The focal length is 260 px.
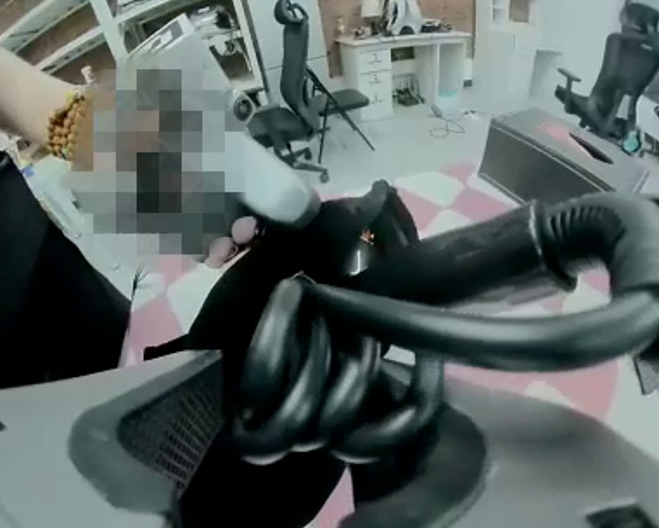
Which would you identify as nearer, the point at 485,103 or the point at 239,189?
the point at 239,189

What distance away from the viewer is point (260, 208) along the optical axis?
0.357 ft

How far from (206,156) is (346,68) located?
2772 mm

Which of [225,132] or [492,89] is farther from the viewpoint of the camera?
[492,89]

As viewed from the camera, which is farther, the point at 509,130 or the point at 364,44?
the point at 364,44

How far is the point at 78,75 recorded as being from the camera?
1.416 meters

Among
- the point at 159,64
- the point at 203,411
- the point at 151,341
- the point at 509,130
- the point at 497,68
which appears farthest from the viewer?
the point at 497,68

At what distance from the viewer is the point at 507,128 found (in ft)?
0.984

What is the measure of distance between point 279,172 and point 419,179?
34.6 cm

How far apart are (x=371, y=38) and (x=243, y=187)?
266.3cm

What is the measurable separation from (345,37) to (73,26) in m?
2.688

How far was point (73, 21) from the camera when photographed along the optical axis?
1.026 m

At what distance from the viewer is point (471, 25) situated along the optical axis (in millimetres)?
2232

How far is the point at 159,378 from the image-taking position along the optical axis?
0.064m

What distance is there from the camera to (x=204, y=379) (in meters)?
0.080

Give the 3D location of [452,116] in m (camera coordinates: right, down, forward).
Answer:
(1.249, -1.370, 2.266)

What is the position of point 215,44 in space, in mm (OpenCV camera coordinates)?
(-782, -1615, 1398)

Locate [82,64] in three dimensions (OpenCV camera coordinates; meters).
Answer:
(-2.324, -1.890, 1.367)

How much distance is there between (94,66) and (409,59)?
3242mm

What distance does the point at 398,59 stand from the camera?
7.371 feet

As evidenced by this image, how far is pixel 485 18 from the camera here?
80.52 inches

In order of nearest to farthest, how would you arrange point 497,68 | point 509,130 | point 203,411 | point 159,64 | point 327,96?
point 203,411, point 159,64, point 509,130, point 327,96, point 497,68

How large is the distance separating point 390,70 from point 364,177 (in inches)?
48.37
